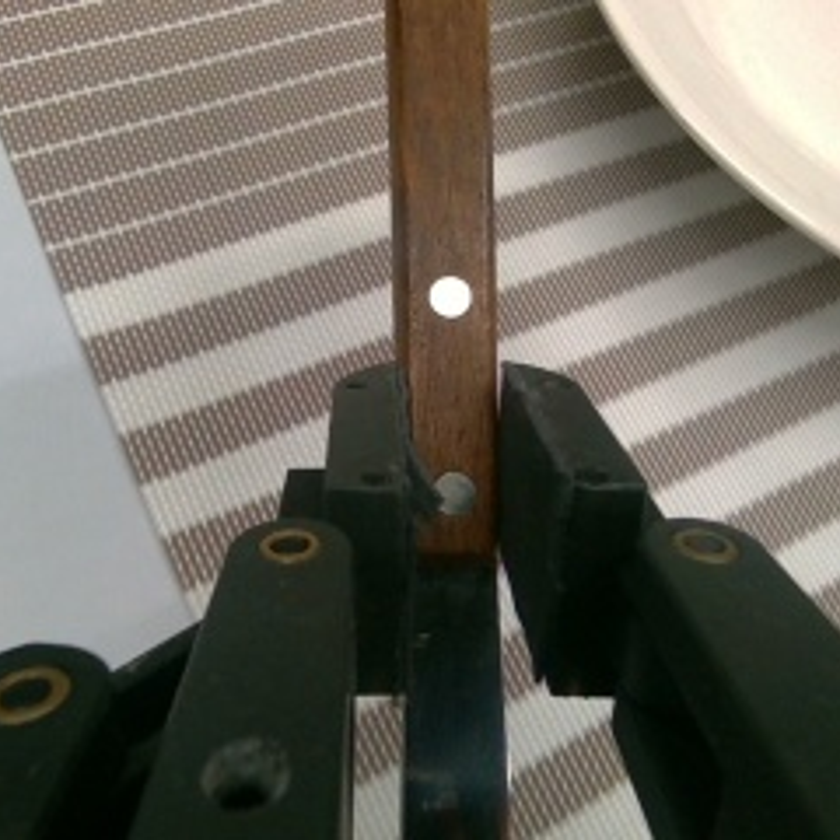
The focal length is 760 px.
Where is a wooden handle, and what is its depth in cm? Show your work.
Position in the image: (439, 173)
Endpoints: (396, 282), (491, 280)
Span in the image = sqrt((491 - 396)^2 + (282 - 280)^2) = 95 px
Real span ≈ 1.2 cm
Depth = focal length * real span / span in the image = 760 * 1.2 / 95 = 9.6 cm
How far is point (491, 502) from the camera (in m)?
0.10
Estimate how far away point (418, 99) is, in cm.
10.2
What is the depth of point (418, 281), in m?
0.10
